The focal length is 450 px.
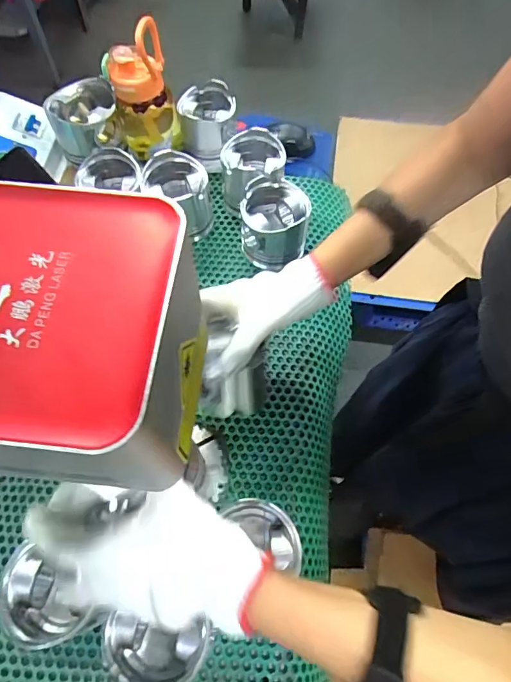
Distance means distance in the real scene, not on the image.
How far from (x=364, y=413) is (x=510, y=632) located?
1.460ft

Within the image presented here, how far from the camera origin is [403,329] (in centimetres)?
150.8

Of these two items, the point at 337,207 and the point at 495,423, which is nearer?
the point at 495,423

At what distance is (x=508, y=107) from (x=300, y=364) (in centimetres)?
34.4

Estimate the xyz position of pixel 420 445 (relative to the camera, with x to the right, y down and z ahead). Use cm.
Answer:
(18.6, 11.8, 50.9)

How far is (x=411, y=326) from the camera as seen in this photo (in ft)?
4.914

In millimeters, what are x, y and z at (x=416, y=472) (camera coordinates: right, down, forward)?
(194, 157, 544)

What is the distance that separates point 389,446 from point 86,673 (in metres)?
0.423

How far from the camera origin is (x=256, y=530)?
1.545 feet

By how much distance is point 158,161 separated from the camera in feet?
2.094

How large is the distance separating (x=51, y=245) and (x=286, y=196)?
50.3 cm

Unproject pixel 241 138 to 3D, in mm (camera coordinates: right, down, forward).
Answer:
(-21, -298, 668)

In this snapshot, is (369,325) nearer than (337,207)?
No

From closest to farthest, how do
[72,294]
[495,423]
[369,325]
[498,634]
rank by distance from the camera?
[72,294] → [498,634] → [495,423] → [369,325]

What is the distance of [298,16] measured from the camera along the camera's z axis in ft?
7.217

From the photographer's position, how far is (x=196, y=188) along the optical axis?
644mm

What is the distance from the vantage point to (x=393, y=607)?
0.284 metres

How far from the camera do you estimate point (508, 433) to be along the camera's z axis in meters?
0.387

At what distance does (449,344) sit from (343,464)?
0.469 metres

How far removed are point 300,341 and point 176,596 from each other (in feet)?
1.173

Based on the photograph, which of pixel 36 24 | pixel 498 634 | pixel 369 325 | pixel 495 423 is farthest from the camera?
pixel 36 24

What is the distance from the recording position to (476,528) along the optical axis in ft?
1.586

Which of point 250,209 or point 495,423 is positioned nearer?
point 495,423
